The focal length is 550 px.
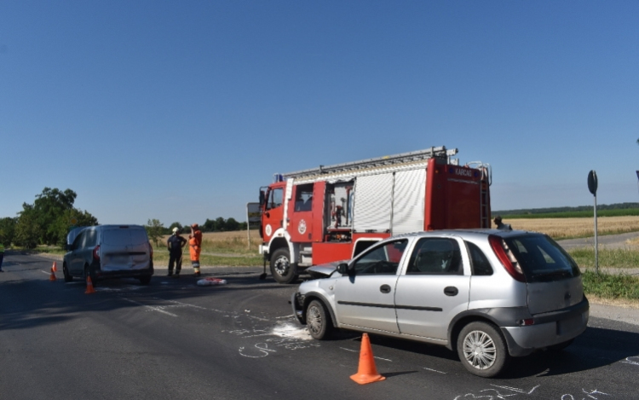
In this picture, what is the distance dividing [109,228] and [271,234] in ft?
15.2

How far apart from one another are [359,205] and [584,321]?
7.43 metres

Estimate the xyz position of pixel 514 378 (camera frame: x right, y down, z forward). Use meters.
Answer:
(2.04, 1.86, 5.78)

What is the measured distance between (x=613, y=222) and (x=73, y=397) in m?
70.2

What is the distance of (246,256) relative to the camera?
3075cm

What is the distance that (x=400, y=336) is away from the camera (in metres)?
6.62

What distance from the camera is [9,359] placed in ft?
23.7

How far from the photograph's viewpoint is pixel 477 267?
5.92m

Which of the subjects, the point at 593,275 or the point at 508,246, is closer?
the point at 508,246

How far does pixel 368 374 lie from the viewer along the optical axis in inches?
229

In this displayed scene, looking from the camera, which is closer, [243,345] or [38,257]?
[243,345]

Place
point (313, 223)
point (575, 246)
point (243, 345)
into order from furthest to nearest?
point (575, 246), point (313, 223), point (243, 345)

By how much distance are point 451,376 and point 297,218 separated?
370 inches

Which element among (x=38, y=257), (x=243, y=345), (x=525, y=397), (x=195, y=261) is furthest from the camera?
(x=38, y=257)

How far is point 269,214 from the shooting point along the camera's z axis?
53.0ft

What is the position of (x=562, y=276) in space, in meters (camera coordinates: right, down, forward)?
(2.63, 0.83, 5.97)

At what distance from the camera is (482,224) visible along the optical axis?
12812 millimetres

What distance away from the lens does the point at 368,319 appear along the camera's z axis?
697 cm

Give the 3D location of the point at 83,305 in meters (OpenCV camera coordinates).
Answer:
(-5.19, 2.33, 12.17)

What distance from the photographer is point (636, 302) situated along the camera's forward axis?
33.6 feet

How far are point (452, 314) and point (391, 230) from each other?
6.37 metres

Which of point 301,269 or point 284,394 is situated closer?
point 284,394

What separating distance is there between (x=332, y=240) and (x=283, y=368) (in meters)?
7.70
